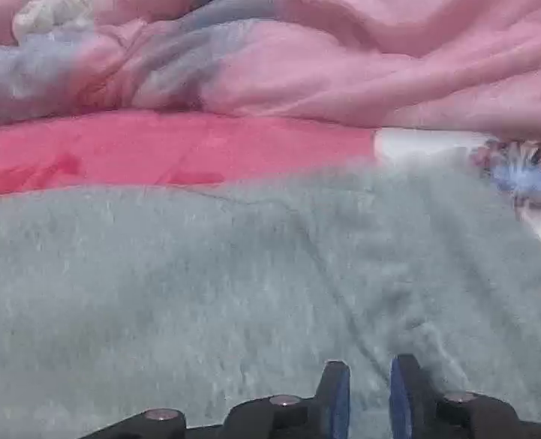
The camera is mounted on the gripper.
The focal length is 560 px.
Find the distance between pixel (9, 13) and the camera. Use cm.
approx. 74.3 cm

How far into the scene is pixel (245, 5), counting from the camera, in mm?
approx. 577 mm

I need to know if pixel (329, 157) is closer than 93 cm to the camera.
yep

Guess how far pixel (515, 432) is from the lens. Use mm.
approx. 77 mm

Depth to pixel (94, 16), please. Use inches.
approx. 26.5 in

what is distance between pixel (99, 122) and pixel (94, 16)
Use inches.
approx. 6.9 in

